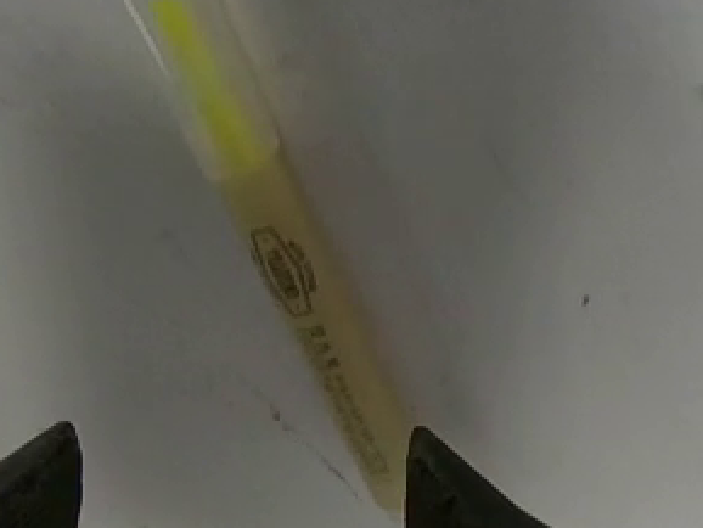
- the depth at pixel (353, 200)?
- Its depth is about 15.3 centimeters.
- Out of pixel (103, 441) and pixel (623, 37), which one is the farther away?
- Pixel (103, 441), by depth.
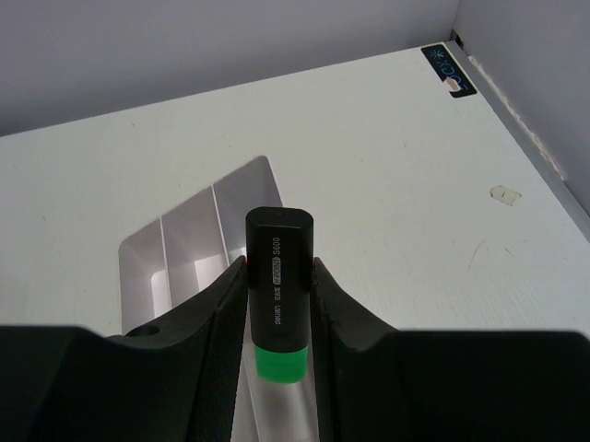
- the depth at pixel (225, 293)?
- Its depth is about 10.6 centimeters.
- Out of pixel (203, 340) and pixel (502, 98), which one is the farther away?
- Pixel (502, 98), by depth.
